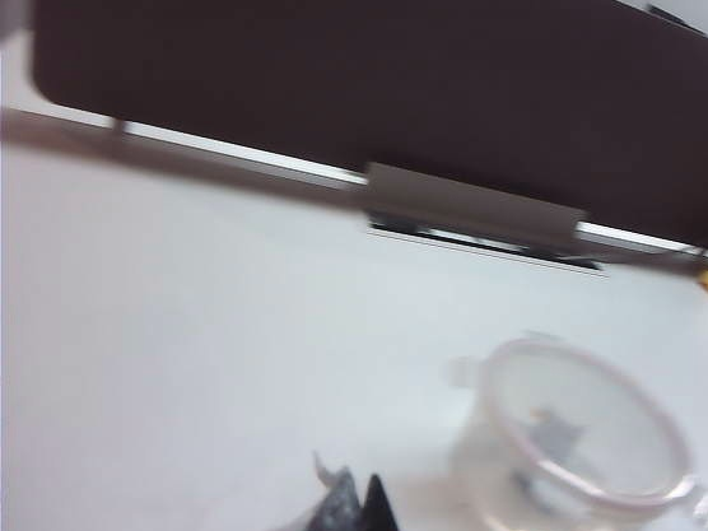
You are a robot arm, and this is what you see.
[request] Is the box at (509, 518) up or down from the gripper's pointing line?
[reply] Down.
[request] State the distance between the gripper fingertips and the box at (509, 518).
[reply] Roughly 355 mm.
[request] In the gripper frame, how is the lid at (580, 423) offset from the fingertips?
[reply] 123 mm to the right, then 221 mm down, then 245 mm forward.
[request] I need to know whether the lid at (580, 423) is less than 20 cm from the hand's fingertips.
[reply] Nope.
